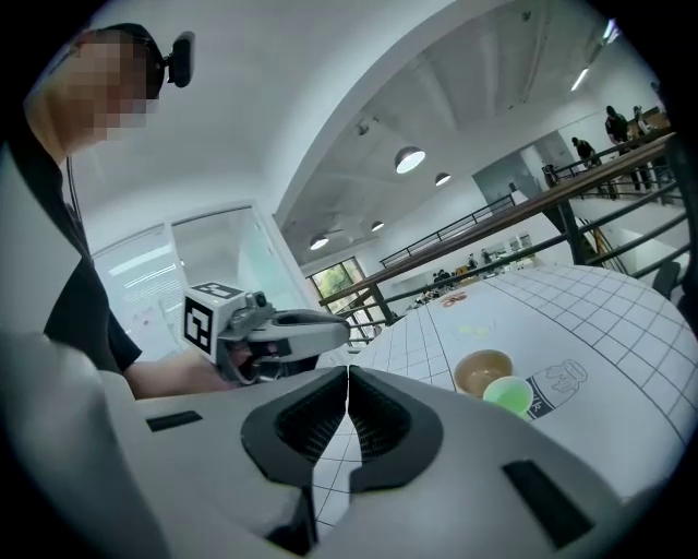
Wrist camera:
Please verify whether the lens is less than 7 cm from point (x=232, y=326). No.
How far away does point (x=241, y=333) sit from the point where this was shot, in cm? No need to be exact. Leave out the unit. 15
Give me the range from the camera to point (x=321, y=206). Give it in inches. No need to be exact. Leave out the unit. 179
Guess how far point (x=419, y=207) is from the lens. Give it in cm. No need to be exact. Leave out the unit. 575
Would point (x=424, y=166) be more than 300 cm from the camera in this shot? Yes.
